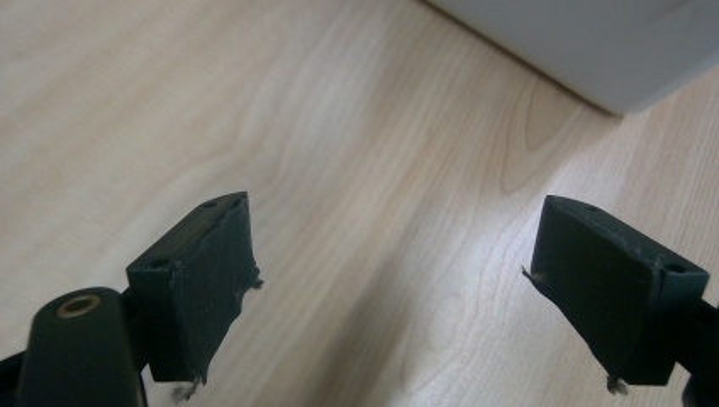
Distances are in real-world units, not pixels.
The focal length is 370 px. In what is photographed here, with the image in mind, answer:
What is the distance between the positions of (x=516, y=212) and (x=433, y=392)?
8.5 centimetres

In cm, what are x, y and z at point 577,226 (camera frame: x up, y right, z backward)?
(-0.5, 5.0, -8.4)

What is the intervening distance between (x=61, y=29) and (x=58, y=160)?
7.2cm

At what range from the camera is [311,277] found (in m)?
0.151

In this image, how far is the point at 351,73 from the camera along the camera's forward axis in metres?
0.185

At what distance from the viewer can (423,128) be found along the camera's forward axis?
0.584 ft

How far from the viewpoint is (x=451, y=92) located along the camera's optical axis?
0.186 m

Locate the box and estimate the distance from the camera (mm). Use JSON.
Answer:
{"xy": [594, 51], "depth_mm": 165}

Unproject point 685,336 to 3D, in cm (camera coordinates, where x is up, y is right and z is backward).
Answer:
(-2.4, 5.9, -6.6)

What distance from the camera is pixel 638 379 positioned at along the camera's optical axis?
70 mm

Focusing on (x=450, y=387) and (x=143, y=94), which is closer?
(x=450, y=387)

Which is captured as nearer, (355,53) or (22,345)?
(22,345)

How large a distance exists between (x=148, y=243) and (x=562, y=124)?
0.200 m

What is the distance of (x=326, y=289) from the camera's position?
15.0cm

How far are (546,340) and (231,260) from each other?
0.427 ft

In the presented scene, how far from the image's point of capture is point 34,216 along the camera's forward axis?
0.493ft

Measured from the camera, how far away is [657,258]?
68 mm

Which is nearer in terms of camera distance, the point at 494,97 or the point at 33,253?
the point at 33,253
